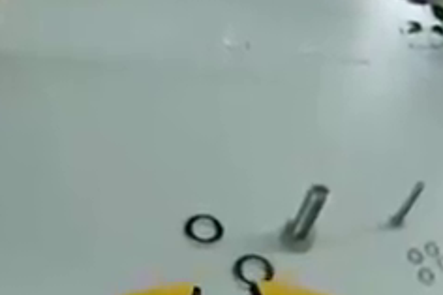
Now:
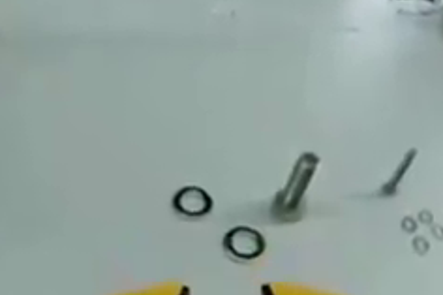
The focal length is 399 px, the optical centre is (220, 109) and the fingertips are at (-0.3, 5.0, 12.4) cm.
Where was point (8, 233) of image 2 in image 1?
[20, 249]
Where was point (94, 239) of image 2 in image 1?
[106, 260]
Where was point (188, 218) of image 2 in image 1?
[199, 245]
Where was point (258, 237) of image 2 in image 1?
[268, 265]
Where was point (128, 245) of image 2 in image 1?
[139, 267]
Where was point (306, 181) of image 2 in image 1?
[316, 212]
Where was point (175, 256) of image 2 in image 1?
[186, 278]
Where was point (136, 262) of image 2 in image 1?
[146, 278]
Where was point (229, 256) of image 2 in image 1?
[239, 283]
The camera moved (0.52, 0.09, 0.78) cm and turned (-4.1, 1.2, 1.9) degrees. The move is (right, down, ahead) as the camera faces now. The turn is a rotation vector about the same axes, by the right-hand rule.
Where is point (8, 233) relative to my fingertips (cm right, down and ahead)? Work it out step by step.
Same point in image 1: (20, 249)
Lens distortion: too large to triangulate
Depth ≈ 29.0 cm
Right of the camera ≈ -17.9 cm
Down from the camera ≈ 10.4 cm
From the fingertips = (right, down, depth) - fingertips = (-17.9, 10.4, 29.0) - (-0.3, 5.0, 12.4) = (-17.6, 5.4, 16.6) cm
Between the fingers? no
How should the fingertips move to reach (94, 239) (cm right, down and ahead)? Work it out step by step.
Same point in image 1: (106, 260)
Lens distortion: significant, but it mostly cancels in the depth
Corrected for the turn = (106, 260) rotated by (4.1, -1.2, -1.9) degrees = (104, 233)
Shift in x = 104 - 94 = 10 px
Pixels from centre = 104 - 220 = -116 px
Depth = (focal length * move right - pixels from centre * move ahead) / shift = (399 * 0.52 - (-116) * 0.78) / 10 = (207.48 - (-90.48)) / 10 = 297.96 / 10 = 29.8 cm
Right of the camera ≈ -10.1 cm
Down from the camera ≈ 10.4 cm
From the fingertips = (right, down, depth) - fingertips = (-10.1, 10.4, 29.8) - (-0.3, 5.0, 12.4) = (-9.8, 5.4, 17.4) cm
Between the fingers? no
